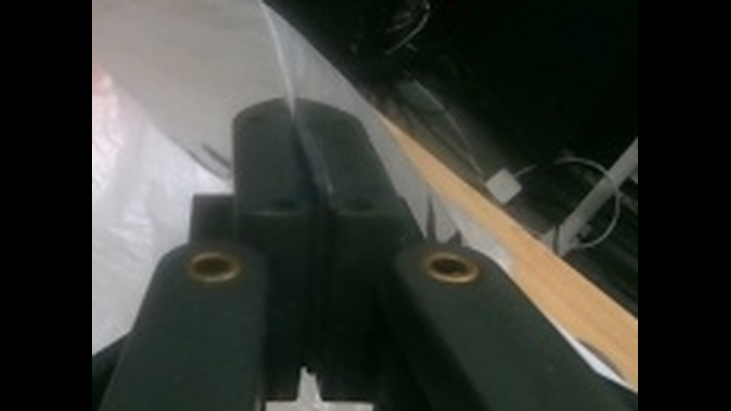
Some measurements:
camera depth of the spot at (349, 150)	9.6 centimetres.
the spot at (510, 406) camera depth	5.8 centimetres.
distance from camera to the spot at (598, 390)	6.1 centimetres.
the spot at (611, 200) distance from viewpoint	171.5 centimetres.
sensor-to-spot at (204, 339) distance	6.2 centimetres.
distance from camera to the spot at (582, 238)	177.1 centimetres.
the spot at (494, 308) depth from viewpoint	7.0 centimetres.
